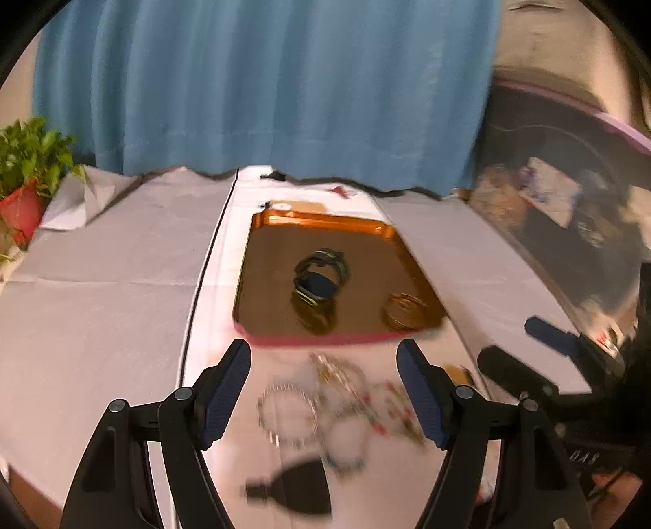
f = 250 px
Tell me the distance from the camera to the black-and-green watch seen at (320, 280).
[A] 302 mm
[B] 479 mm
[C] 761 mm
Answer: [A] 302 mm
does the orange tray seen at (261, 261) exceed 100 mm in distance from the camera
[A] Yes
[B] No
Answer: [A] Yes
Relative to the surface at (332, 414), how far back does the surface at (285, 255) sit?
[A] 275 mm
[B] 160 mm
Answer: [B] 160 mm
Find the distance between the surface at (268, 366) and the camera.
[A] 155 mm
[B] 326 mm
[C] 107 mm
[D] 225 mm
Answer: [D] 225 mm
